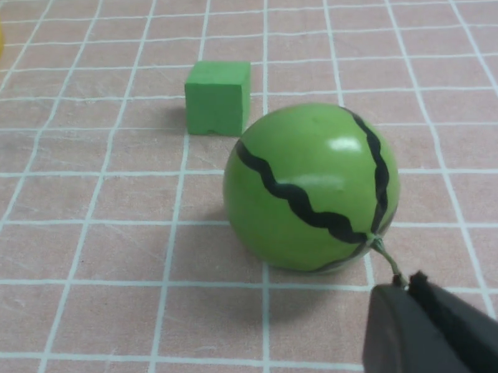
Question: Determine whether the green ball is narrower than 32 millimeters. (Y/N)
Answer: N

